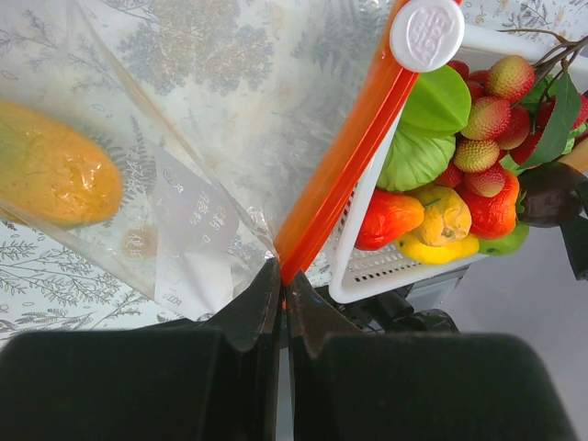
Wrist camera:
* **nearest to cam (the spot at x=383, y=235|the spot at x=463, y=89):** spot at x=463, y=89
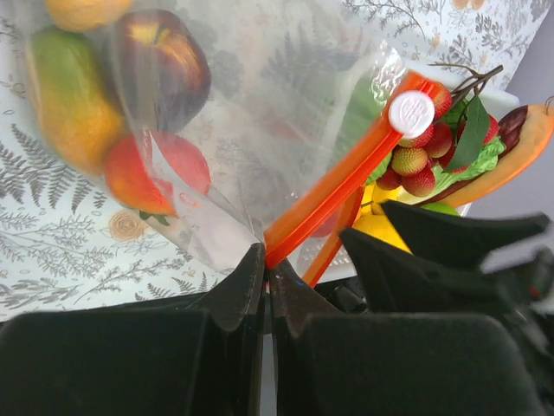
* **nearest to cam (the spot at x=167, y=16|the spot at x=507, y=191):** spot at x=167, y=16
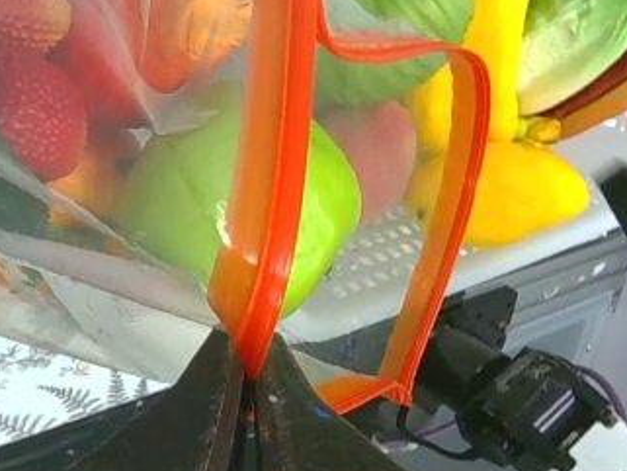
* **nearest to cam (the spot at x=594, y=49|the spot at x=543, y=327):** spot at x=594, y=49
